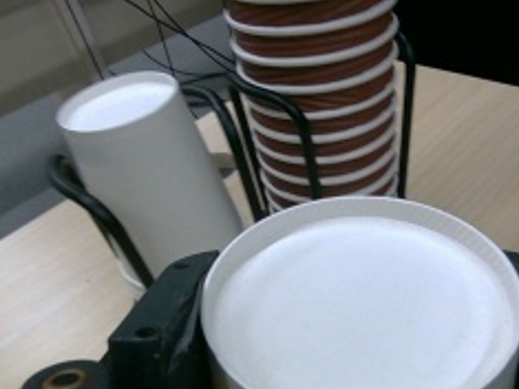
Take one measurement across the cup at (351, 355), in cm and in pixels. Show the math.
True span ≈ 4.8 cm
Opposite edges: (213, 355), (517, 355)
Apparent span = 517 − 213 = 304 px
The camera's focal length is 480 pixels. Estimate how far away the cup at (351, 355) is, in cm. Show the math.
Distance from the camera = focal length × true span ÷ apparent span = 480 × 4.8 ÷ 304 = 7.6 cm
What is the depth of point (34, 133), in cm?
193.6
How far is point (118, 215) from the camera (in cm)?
21.9
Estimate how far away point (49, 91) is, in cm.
140.6
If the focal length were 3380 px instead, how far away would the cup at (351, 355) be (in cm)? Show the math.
Distance from the camera = focal length × true span ÷ apparent span = 3380 × 4.8 ÷ 304 = 53.4 cm
